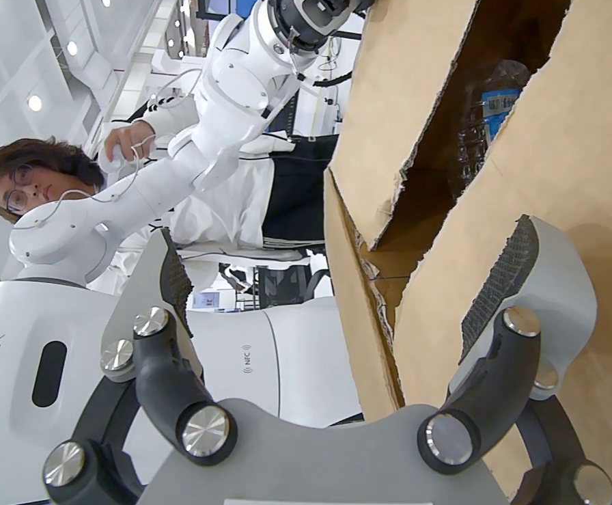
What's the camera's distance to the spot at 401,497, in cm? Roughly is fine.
It's about 6 cm away.
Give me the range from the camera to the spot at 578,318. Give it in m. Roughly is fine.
About 0.07 m.
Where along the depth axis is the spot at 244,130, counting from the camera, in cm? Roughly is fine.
About 42 cm.
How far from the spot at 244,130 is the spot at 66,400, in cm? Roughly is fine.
The distance is about 36 cm.
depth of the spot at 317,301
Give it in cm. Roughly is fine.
It's about 56 cm away.
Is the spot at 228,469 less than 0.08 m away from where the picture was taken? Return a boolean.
true
